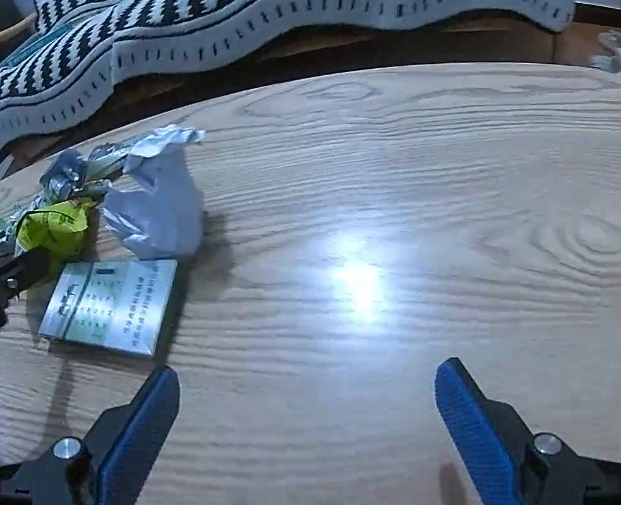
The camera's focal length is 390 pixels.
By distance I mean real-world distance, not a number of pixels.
How much is the distance from the spot at [264, 504] to the spot at [339, 464]?
Answer:
around 3.7cm
Work out how far the spot at [105, 303] is from the spot at [362, 225].
Answer:
around 15.6cm
Can you measure the spot at [114, 282] to the spot at [526, 488]?
Answer:
around 22.3cm
please estimate depth for the spot at [264, 504]
Answer:
around 13.7cm
What's the range from the camera to the spot at [526, 488]?
Answer:
around 6.2cm
Which is closer to the camera if you compare the spot at [339, 464] and the spot at [114, 282]?
Answer:
the spot at [339, 464]
Say the depth of the spot at [105, 303].
Answer:
around 20.4cm
delta depth the spot at [16, 55] vs the spot at [362, 225]?
Answer:
around 64.4cm
